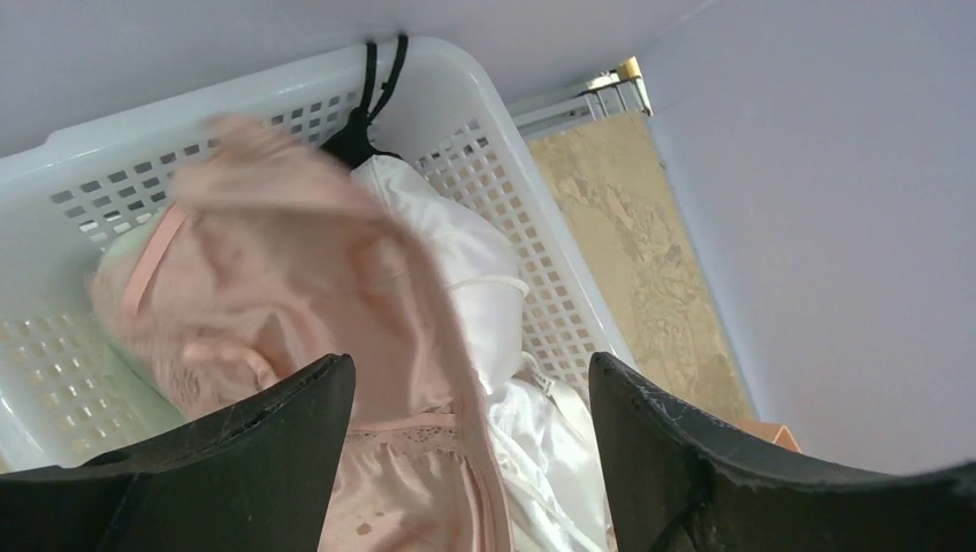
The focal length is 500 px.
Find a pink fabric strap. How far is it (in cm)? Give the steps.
Pixel: (170, 221)
Opposite edges: (124, 311), (177, 208)
Apparent span = √((177 - 124)² + (311 - 208)²) = 116 px
Real span ≈ 5.6 cm
Depth = focal length · real span / apparent span = 500 · 5.6 / 116 = 24.1 cm
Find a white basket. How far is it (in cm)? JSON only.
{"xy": [83, 186], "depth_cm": 20.4}
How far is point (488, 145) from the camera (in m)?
0.30
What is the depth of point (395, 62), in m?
0.26
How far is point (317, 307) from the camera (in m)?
0.24
